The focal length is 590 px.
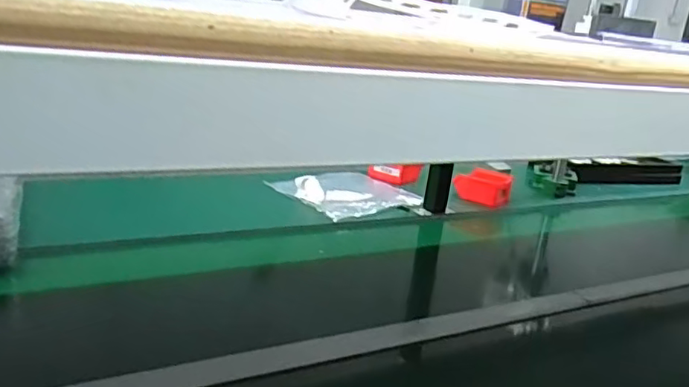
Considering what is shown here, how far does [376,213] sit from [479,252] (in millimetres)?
662

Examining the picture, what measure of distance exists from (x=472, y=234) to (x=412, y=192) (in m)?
0.207

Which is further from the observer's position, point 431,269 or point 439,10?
point 431,269

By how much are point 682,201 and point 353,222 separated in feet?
5.561

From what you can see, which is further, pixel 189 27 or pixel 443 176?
pixel 443 176

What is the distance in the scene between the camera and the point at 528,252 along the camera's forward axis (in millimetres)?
1968

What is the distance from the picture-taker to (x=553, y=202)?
5.661 ft

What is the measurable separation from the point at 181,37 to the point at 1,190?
0.967 meters

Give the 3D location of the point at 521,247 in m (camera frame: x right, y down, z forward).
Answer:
(0.586, 0.179, 1.959)

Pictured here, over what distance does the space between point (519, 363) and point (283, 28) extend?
1137mm

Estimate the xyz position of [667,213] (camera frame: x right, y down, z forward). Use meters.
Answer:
(1.301, 0.080, 2.382)

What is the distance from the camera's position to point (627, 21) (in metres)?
1.132

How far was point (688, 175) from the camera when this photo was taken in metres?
2.380

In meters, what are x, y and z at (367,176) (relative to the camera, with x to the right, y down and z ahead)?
(0.065, -0.048, 1.698)

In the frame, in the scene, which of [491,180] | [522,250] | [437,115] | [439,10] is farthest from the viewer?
[522,250]

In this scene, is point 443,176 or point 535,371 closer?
point 535,371

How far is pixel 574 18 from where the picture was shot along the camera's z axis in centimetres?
162.7

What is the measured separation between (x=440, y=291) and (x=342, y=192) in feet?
1.809

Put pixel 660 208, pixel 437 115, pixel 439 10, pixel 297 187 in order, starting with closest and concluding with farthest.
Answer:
pixel 439 10 < pixel 297 187 < pixel 437 115 < pixel 660 208

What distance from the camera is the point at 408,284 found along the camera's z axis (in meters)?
1.503

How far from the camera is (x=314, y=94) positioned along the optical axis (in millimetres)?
1316

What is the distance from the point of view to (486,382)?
1172 millimetres

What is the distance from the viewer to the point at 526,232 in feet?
5.764
